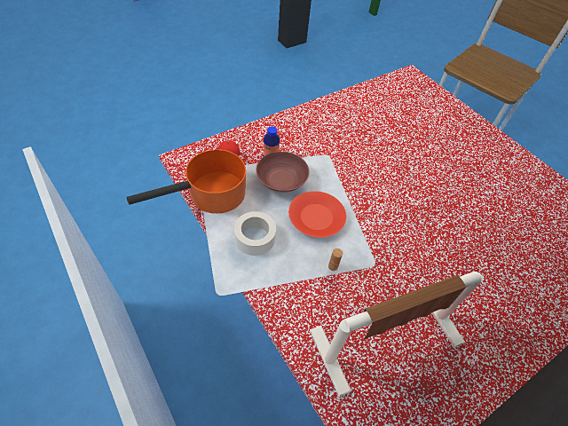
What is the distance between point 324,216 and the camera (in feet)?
3.867

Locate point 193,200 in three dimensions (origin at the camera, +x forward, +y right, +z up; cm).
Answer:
(116.0, -26.0, 3.7)

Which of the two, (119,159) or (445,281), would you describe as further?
(119,159)

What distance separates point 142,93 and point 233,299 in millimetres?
1645

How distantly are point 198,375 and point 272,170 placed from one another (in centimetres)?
93.1

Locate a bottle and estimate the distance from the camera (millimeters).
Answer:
(271,141), 1238 millimeters

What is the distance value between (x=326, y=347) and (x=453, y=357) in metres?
0.308

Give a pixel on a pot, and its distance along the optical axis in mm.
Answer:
(210, 178), 1239 mm

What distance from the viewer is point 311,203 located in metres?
1.205

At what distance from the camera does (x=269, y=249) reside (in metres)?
1.097

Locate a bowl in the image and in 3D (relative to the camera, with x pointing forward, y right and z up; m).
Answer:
(282, 171), at (1.277, -0.004, 0.131)

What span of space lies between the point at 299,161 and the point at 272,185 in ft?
0.382

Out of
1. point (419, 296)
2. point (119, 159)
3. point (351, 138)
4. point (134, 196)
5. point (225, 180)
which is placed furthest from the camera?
point (119, 159)

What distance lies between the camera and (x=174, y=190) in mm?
1084

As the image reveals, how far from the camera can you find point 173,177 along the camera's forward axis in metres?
1.238

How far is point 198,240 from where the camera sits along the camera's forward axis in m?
2.033

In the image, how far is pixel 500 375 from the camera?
3.071ft

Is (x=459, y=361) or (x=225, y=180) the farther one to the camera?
(x=225, y=180)

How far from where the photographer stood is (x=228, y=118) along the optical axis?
2.612 m

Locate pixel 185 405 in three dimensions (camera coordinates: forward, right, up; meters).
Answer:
(1.569, -0.383, -0.751)
